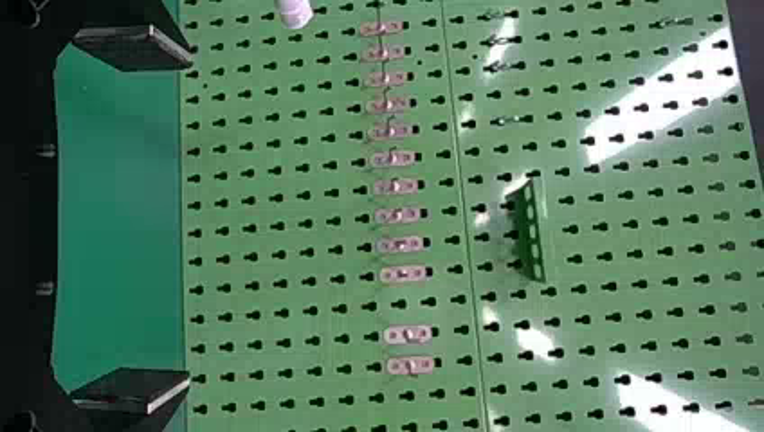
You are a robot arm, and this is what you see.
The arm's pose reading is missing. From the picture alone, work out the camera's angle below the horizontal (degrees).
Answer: 82 degrees
